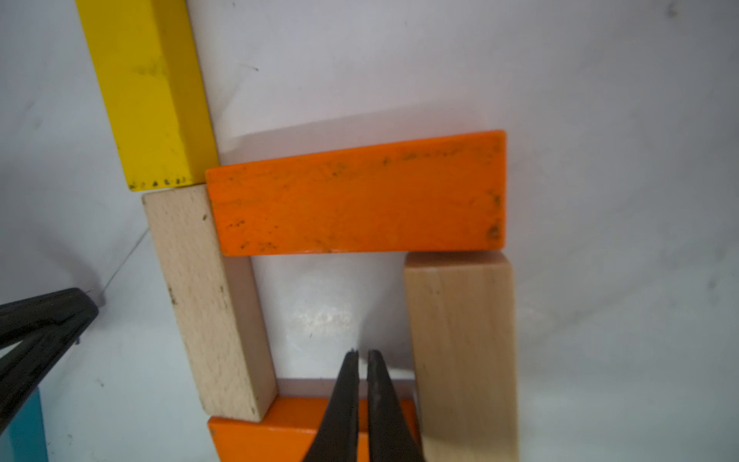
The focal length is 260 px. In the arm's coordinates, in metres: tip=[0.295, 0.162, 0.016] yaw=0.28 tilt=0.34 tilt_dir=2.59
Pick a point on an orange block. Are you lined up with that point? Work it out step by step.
Orange block: pixel (409, 195)
Spot straight below the gripper: (366, 355)
Error right in the image ≈ 0.015 m
Error up in the image ≈ 0.061 m
Image right, in the arm's axes = (cos(yaw), sin(yaw)) = (cos(0.28), sin(0.28)) = (0.961, 0.276)
Image up, in the arm's axes = (-sin(yaw), cos(yaw)) = (-0.276, 0.961)
Move = error right × image right + error up × image up = 0.015 × (0.961, 0.276) + 0.061 × (-0.276, 0.961) = (-0.002, 0.063) m
Target = tip + move = (0.295, 0.162) + (-0.002, 0.063) = (0.293, 0.225) m
Length of the move = √((-0.002)² + 0.063²) = 0.063 m
Lined up (within 0.02 m)? 0.063 ≥ 0.02, so no
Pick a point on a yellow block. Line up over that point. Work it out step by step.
Yellow block: pixel (137, 32)
Spot straight below the gripper: (366, 355)
Error right in the image ≈ -0.070 m
Error up in the image ≈ 0.104 m
Image right, in the arm's axes = (cos(yaw), sin(yaw)) = (cos(0.28), sin(0.28)) = (0.961, 0.276)
Image up, in the arm's axes = (-sin(yaw), cos(yaw)) = (-0.276, 0.961)
Move = error right × image right + error up × image up = -0.070 × (0.961, 0.276) + 0.104 × (-0.276, 0.961) = (-0.096, 0.081) m
Target = tip + move = (0.295, 0.162) + (-0.096, 0.081) = (0.199, 0.243) m
Length of the move = √((-0.096)² + 0.081²) = 0.126 m
Lined up already (within 0.02 m)? 0.126 ≥ 0.02, so no
